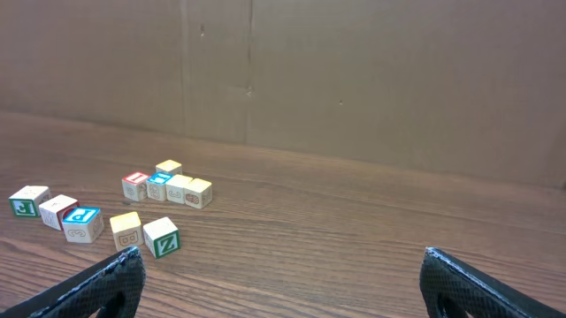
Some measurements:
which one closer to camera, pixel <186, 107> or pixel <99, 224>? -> Pixel <99, 224>.
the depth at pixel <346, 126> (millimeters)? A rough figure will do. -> 596mm.
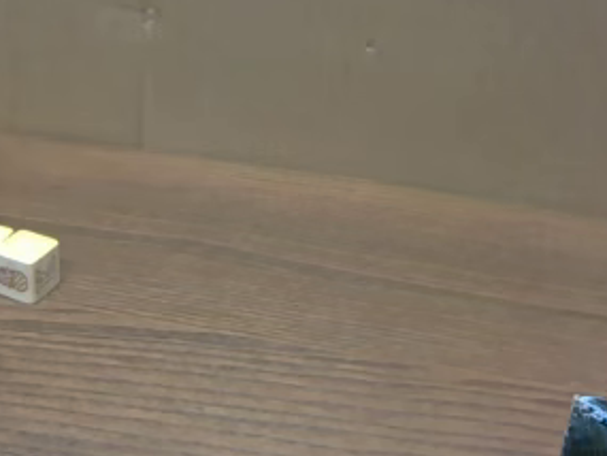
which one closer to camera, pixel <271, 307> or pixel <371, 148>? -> Pixel <271, 307>.
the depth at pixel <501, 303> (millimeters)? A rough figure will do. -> 486mm.
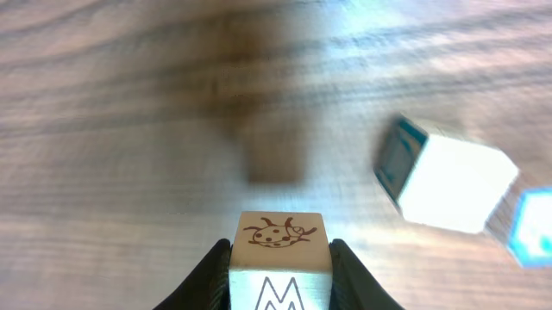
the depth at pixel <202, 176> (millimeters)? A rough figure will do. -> 132mm.
